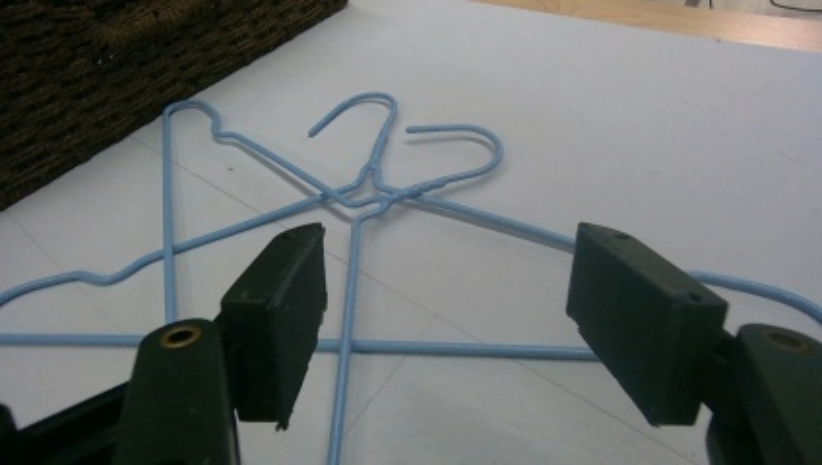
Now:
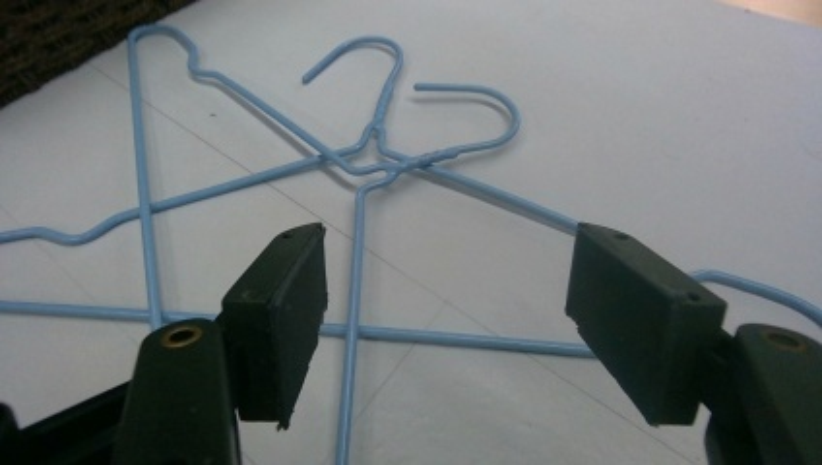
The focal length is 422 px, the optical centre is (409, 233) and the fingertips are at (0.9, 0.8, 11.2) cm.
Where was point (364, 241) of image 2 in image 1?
[359, 263]
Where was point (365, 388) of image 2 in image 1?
[358, 398]
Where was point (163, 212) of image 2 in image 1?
[184, 252]
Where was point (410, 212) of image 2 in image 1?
[402, 238]
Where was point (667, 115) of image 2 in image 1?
[645, 135]
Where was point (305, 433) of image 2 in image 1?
[300, 442]
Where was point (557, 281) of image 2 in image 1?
[544, 291]
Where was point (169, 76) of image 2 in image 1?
[196, 140]
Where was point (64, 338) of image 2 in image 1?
[93, 364]
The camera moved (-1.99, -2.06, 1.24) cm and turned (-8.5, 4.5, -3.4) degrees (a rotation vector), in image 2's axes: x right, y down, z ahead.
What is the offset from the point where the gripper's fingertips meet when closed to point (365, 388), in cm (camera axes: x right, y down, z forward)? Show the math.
Match in image 1: (358, 398)
Lens distortion: small
With the camera's turn undone = (358, 398) rotated by (8.5, -4.5, 3.4) degrees = (319, 327)
Shift in y = 327 - 388 = -61 px
Pixels from centre = 327 - 233 = 94 px
Depth = (focal length * move down - pixels from centre * move ahead) / shift = (422 * (-2.06) - 94 * 1.24) / (-61) = (-869.32 - 116.56) / (-61) = -985.88 / (-61) = 16.2 cm
Right of the camera = (x - centre x) * depth / focal length = (365 - 409) * 16.2 / 422 = -1.7 cm
Down from the camera = (y - centre y) * depth / focal length = (388 - 233) * 16.2 / 422 = 6.0 cm
From the fingertips = (right, down, depth) - fingertips = (-1.7, 6.0, 16.2) - (0.9, 0.8, 11.2) = (-2.6, 5.2, 5.0) cm
Would the fingertips close on that exact spot? no
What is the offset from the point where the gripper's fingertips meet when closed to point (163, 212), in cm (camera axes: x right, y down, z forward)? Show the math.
Match in image 1: (184, 252)
Lens distortion: small
With the camera's turn undone = (184, 252) rotated by (8.5, -4.5, 3.4) degrees = (139, 173)
Shift in y = 173 - 212 = -39 px
Pixels from centre = 173 - 233 = -60 px
Depth = (focal length * move down - pixels from centre * move ahead) / shift = (422 * (-2.06) - (-60) * 1.24) / (-39) = (-869.32 - (-74.4)) / (-39) = -794.92 / (-39) = 20.4 cm
Right of the camera = (x - centre x) * depth / focal length = (163 - 409) * 20.4 / 422 = -11.9 cm
Down from the camera = (y - centre y) * depth / focal length = (212 - 233) * 20.4 / 422 = -1.0 cm
From the fingertips = (right, down, depth) - fingertips = (-11.9, -1.0, 20.4) - (0.9, 0.8, 11.2) = (-12.8, -1.8, 9.2) cm
Would the fingertips close on that exact spot? no
